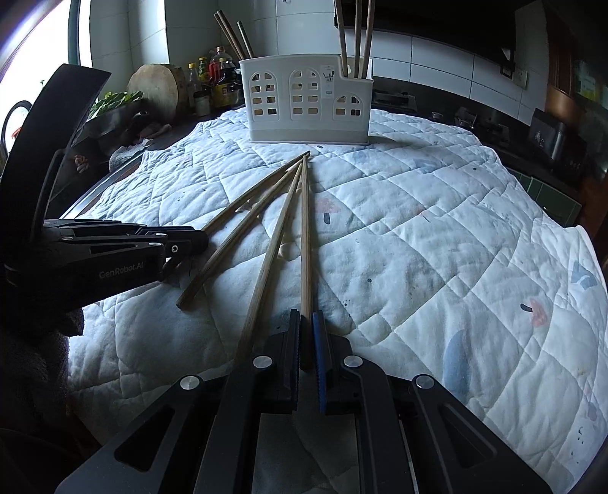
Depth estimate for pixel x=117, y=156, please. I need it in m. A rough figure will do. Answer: about 0.50m
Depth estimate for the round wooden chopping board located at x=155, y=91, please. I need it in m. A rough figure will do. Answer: about 0.56m
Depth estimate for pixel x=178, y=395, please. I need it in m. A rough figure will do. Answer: about 0.05m
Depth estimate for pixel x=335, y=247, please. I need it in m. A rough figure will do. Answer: about 0.17m
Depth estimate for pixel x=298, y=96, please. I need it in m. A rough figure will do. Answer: about 0.27m
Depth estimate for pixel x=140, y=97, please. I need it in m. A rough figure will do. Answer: about 0.54m
